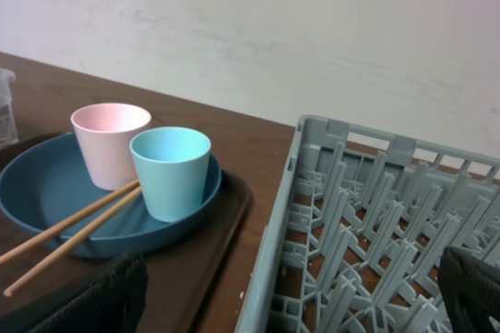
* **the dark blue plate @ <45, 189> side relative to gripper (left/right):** left
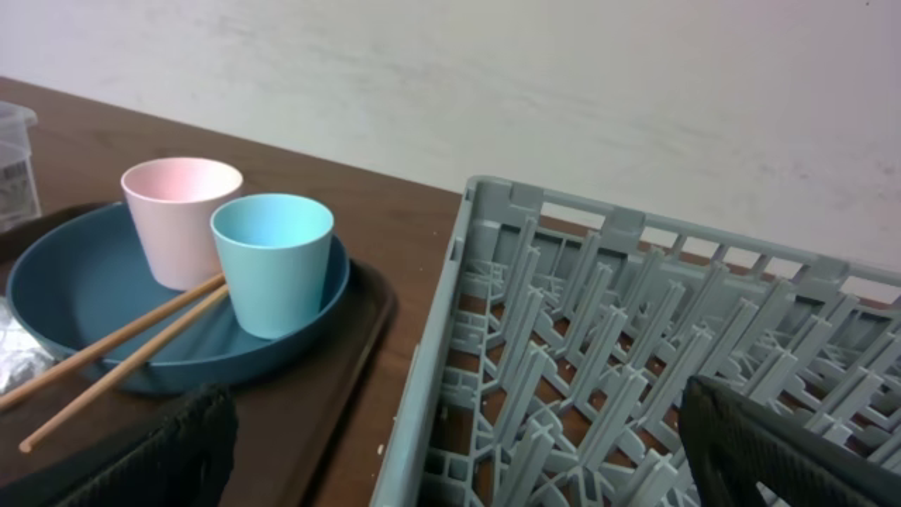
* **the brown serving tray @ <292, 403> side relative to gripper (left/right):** left
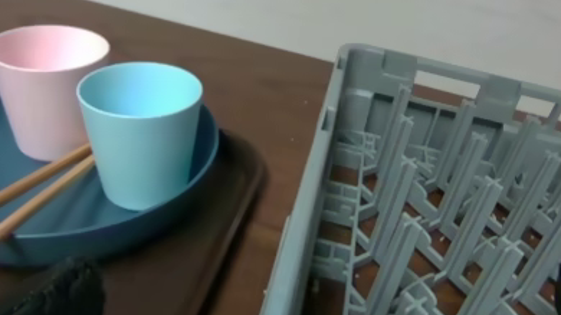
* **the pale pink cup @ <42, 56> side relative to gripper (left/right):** left
